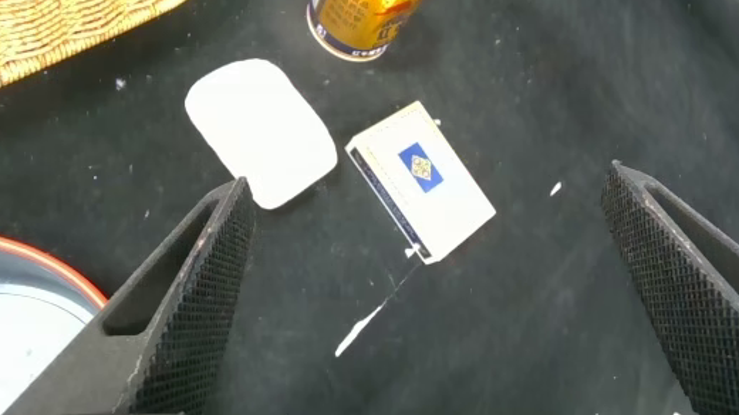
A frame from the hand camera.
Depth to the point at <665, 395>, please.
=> 352 mm
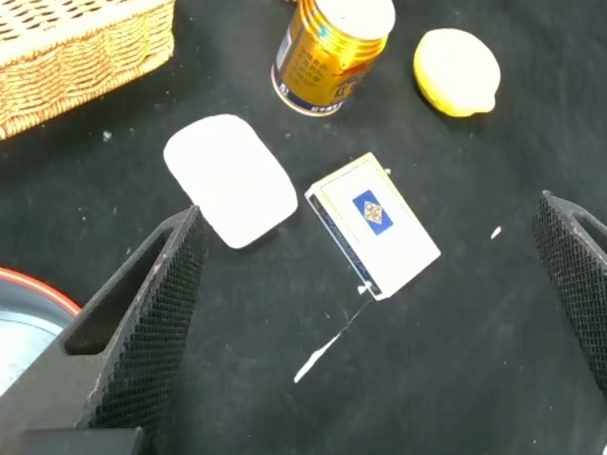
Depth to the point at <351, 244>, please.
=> 299 mm
